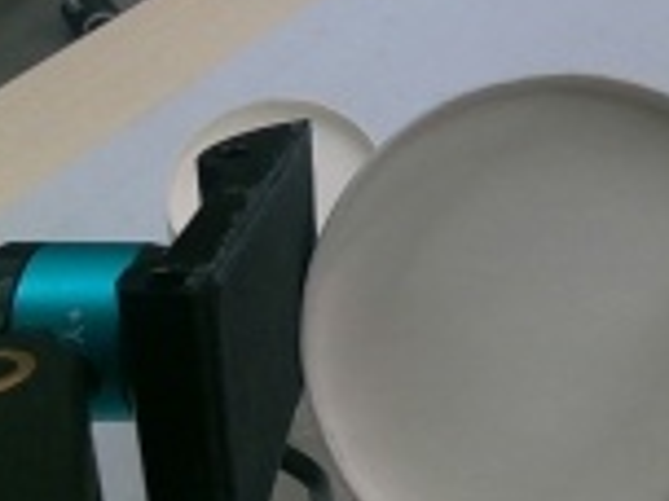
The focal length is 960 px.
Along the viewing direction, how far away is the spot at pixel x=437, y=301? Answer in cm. 9.0 cm
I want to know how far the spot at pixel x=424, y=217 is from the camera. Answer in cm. 9.0 cm
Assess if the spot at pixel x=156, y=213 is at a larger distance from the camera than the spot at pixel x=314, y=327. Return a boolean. true
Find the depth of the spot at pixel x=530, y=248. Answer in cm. 8.9 cm
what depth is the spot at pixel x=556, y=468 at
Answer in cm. 8.8 cm
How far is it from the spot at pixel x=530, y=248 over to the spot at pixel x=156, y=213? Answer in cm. 37.4 cm
